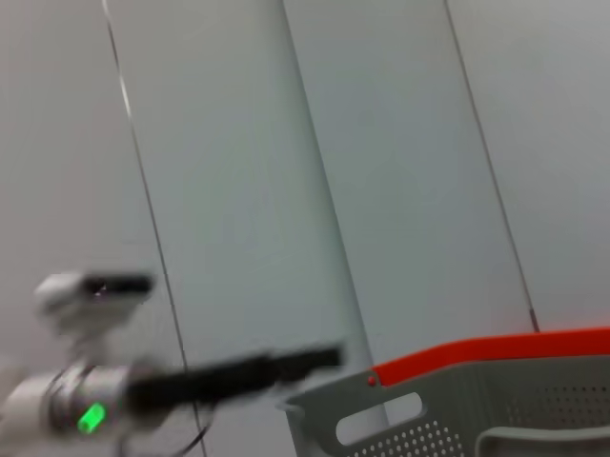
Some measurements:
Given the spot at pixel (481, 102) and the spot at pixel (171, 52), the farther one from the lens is the spot at pixel (171, 52).
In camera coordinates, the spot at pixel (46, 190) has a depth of 83 centimetres.
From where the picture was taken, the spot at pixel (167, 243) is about 89 centimetres away.
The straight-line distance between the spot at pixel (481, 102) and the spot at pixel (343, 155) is 28 centimetres.
